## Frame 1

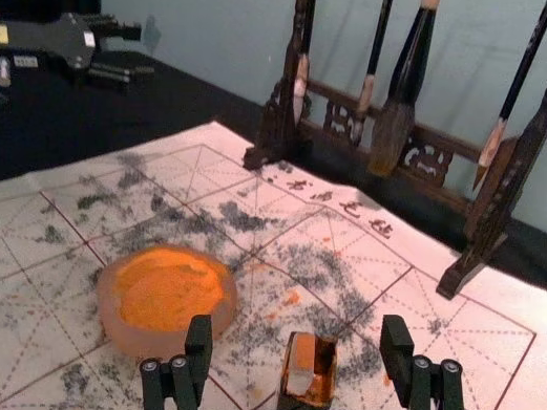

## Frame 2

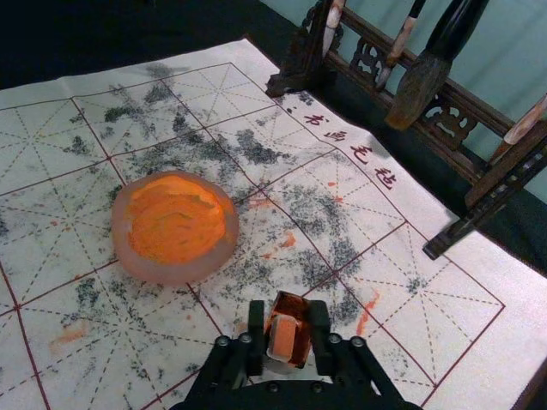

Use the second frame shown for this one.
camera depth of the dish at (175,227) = 25.5cm.
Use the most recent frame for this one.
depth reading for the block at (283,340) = 14.8cm.
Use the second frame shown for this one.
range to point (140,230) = 24.7cm.
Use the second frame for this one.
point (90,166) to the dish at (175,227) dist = 10.8cm.
